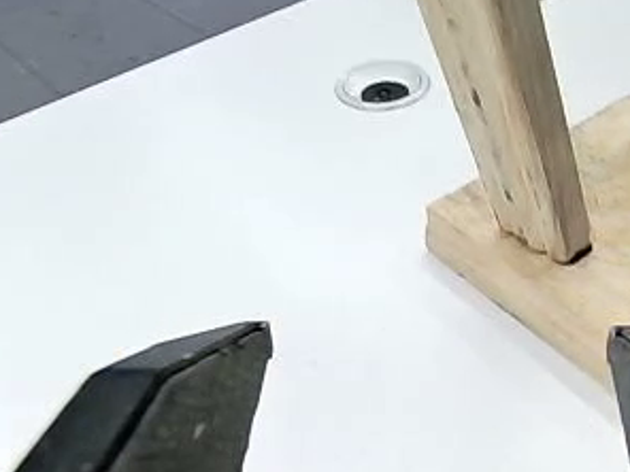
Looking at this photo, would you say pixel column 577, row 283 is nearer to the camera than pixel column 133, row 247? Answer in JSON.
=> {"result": true}
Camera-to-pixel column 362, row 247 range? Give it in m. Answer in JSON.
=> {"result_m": 0.302}
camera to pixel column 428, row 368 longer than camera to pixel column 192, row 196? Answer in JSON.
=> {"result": false}
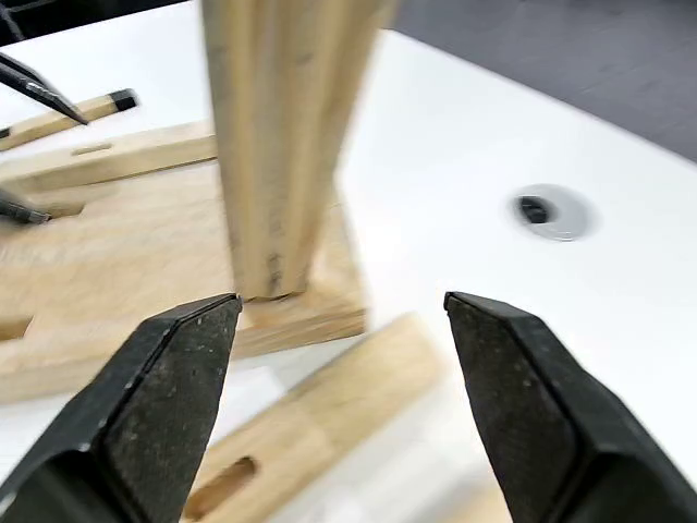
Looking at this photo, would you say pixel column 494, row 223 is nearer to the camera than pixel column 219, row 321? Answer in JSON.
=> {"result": false}
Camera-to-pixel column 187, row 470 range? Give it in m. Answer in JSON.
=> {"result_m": 0.070}
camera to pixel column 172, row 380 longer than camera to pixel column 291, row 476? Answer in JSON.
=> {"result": false}
